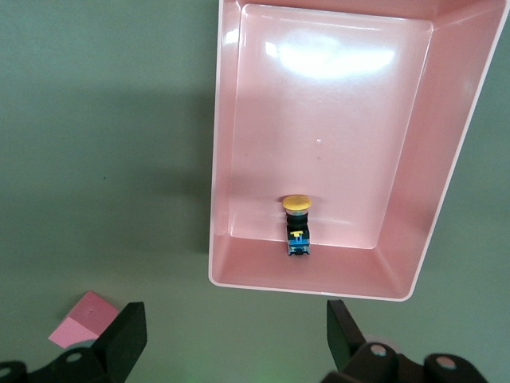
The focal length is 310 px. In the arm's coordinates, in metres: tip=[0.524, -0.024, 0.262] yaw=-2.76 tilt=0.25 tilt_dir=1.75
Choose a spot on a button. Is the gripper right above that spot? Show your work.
Button: at (296, 227)
Going straight down, the gripper lands at: (256, 166)
Gap right in the picture ≈ 0.054 m
Gap up in the picture ≈ -0.073 m
Picture right, in the arm's axes = (cos(yaw), sin(yaw)) = (cos(-2.76), sin(-2.76)) = (-0.928, -0.372)
Picture up, in the arm's axes = (-sin(yaw), cos(yaw)) = (0.372, -0.928)
Move = gap right * picture right + gap up * picture up = 0.054 * (-0.928, -0.372) + (-0.073) * (0.372, -0.928) = (-0.077, 0.048) m
Goal = tip + move = (0.524, -0.024) + (-0.077, 0.048) = (0.447, 0.024) m
Distance to move = sqrt((-0.077)^2 + 0.048^2) = 0.091 m
Lined up (within 0.02 m)? 0.091 >= 0.02, so no
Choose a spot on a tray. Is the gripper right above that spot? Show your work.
Tray: at (216, 159)
Going straight down, the gripper lands at: (256, 166)
Gap right in the picture ≈ -0.036 m
Gap up in the picture ≈ 0.034 m
Picture right, in the arm's axes = (cos(yaw), sin(yaw)) = (cos(-2.76), sin(-2.76)) = (-0.928, -0.372)
Picture up, in the arm's axes = (-sin(yaw), cos(yaw)) = (0.372, -0.928)
Move = gap right * picture right + gap up * picture up = -0.036 * (-0.928, -0.372) + 0.034 * (0.372, -0.928) = (0.046, -0.018) m
Goal = tip + move = (0.524, -0.024) + (0.046, -0.018) = (0.570, -0.042) m
Distance to move = sqrt(0.046^2 + (-0.018)^2) = 0.049 m
Lined up (within 0.02 m)? 0.049 >= 0.02, so no
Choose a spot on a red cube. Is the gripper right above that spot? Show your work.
Red cube: at (84, 318)
Going straight down, the gripper lands at: (256, 166)
Gap right in the picture ≈ -0.259 m
Gap up in the picture ≈ -0.222 m
Picture right, in the arm's axes = (cos(yaw), sin(yaw)) = (cos(-2.76), sin(-2.76)) = (-0.928, -0.372)
Picture up, in the arm's axes = (-sin(yaw), cos(yaw)) = (0.372, -0.928)
Move = gap right * picture right + gap up * picture up = -0.259 * (-0.928, -0.372) + (-0.222) * (0.372, -0.928) = (0.158, 0.302) m
Goal = tip + move = (0.524, -0.024) + (0.158, 0.302) = (0.682, 0.278) m
Distance to move = sqrt(0.158^2 + 0.302^2) = 0.341 m
Lined up (within 0.02 m)? 0.341 >= 0.02, so no
